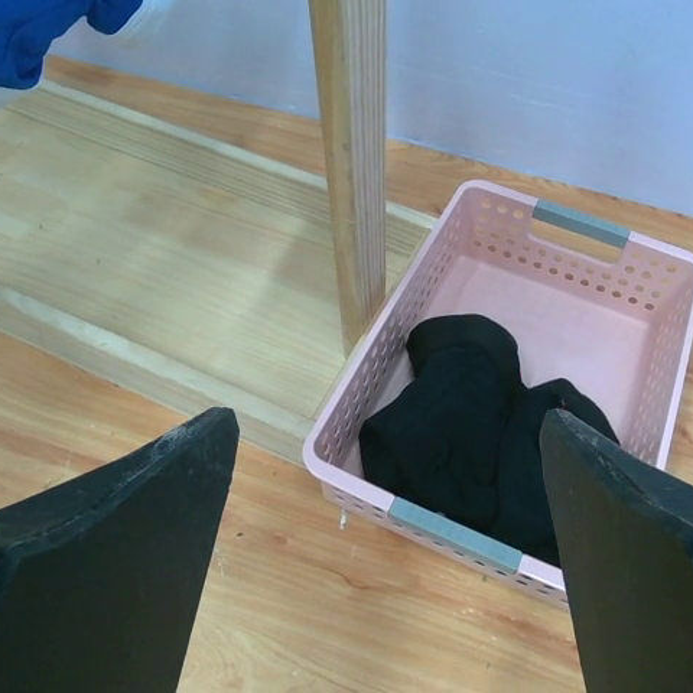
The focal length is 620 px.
fingertip-to-pink basket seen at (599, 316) lateral offset: 17cm to the right
forward reach from the fingertips to the pink basket: 30cm
